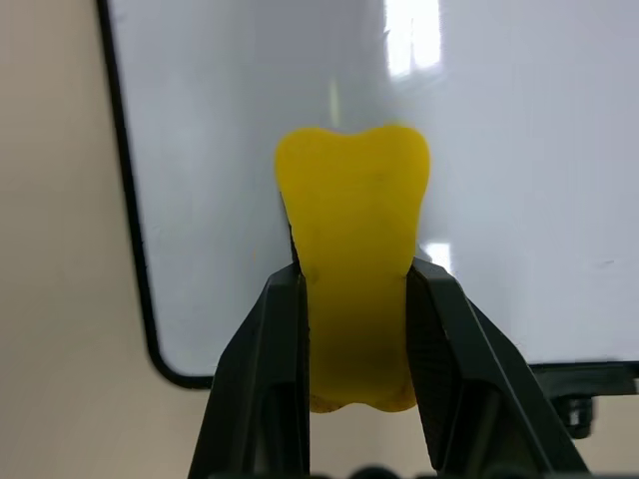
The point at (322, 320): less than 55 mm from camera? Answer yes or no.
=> no
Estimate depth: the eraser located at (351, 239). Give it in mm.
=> approximately 84 mm
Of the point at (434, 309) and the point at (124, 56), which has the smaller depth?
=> the point at (434, 309)
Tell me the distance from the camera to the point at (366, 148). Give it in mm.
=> approximately 86 mm
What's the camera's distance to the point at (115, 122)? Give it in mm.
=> approximately 100 mm
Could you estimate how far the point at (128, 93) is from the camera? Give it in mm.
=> approximately 98 mm
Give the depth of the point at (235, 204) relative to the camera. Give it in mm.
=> approximately 104 mm
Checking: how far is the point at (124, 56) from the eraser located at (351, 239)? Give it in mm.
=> approximately 73 mm
